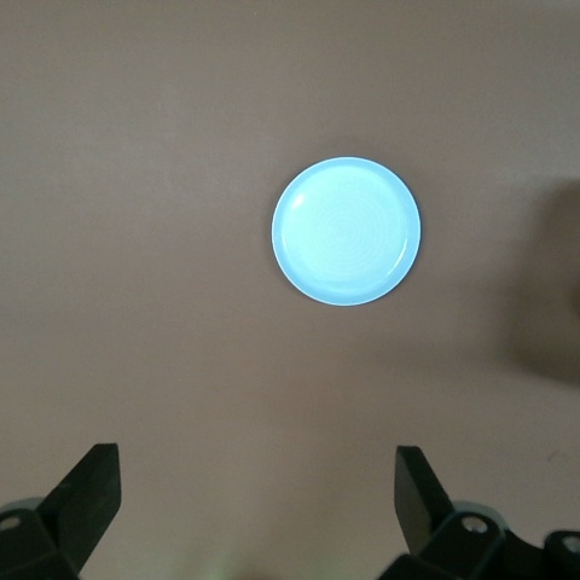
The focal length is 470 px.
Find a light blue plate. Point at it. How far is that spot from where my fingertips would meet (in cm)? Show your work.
Where the fingertips would meet: at (257, 472), depth ≈ 16.4 cm
Light blue plate: at (346, 222), depth ≈ 59.8 cm
Ahead = object depth - fingertip depth = 59.8 - 16.4 = 43.4 cm
Right of the fingertips ≈ 8.6 cm
Down from the fingertips ≈ -15.4 cm
Total distance = sqrt(ahead^2 + right^2 + down^2) = sqrt(43.4^2 + 8.6^2 + (-15.4)^2) = 46.8 cm
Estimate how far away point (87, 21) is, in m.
0.597
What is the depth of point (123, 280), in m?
0.647
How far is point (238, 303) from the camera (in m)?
0.637
